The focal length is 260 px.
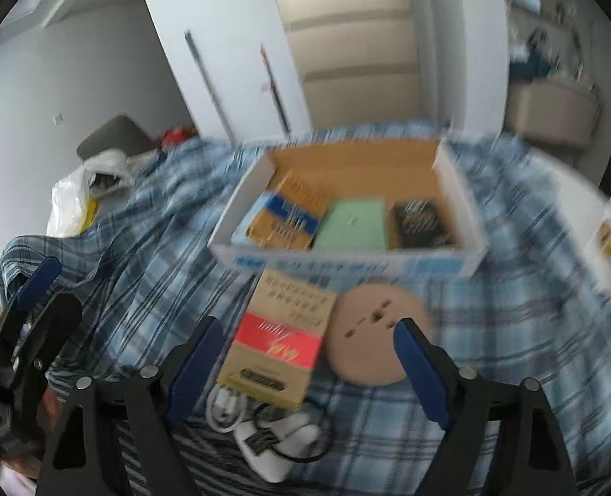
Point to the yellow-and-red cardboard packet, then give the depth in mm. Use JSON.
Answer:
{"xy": [279, 339], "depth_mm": 158}

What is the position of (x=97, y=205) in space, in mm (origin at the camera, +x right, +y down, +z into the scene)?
(-402, -85, 366)

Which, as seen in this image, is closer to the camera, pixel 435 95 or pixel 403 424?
pixel 403 424

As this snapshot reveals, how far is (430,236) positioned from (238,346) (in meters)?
0.175

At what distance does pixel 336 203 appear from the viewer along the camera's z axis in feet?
0.919

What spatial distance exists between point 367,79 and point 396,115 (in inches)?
8.29

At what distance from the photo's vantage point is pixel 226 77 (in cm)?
132.2

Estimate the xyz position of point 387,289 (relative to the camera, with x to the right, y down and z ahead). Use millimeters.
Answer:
(63, 31, 186)

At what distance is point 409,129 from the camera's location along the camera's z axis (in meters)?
0.380

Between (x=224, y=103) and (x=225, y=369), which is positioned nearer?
(x=225, y=369)

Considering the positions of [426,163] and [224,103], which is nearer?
[426,163]

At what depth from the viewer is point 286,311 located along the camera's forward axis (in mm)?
169

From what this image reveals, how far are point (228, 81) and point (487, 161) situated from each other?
164.2 cm

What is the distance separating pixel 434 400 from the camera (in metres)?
0.066

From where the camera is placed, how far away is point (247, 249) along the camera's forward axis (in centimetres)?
21.2

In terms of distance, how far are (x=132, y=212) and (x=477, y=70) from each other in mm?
1362

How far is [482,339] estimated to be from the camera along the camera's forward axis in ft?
0.502

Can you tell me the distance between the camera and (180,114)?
273.1cm
